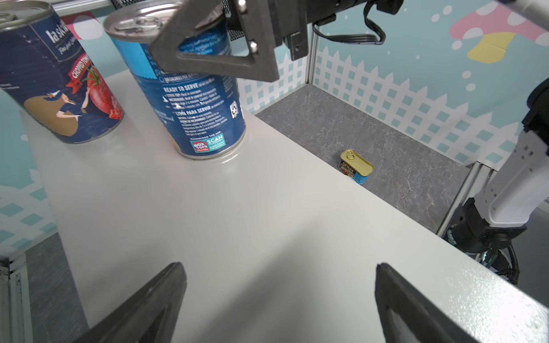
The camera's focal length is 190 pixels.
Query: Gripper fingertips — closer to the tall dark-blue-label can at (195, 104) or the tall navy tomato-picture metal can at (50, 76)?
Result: the tall dark-blue-label can
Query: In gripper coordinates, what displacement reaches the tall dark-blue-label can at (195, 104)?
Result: 2.5 inches to the left; 2.4 inches up; 3.8 inches forward
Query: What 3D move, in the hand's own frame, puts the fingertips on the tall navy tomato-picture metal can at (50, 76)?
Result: 8.1 inches to the left; 3.0 inches up; 5.1 inches forward
